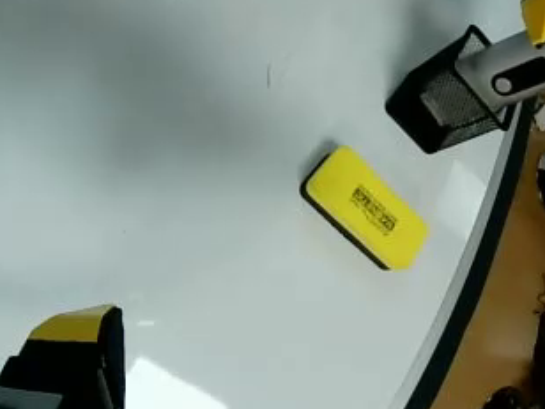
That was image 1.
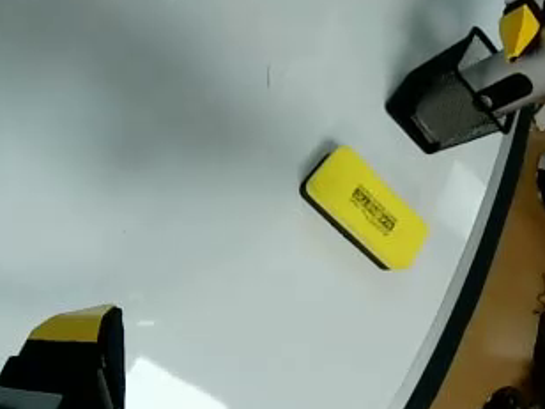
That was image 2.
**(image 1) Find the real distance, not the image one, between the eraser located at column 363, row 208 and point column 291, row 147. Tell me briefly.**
Straight line: 7.6 cm.

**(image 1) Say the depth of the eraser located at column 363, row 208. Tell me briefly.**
29.0 cm, roughly.

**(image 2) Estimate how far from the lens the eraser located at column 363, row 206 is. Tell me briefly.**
Estimated at 29.0 cm.

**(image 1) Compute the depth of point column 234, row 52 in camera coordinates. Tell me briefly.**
Maybe 29.9 cm.

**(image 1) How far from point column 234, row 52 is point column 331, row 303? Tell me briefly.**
~22.4 cm

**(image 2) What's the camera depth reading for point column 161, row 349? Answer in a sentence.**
The camera is 24.8 cm from point column 161, row 349.

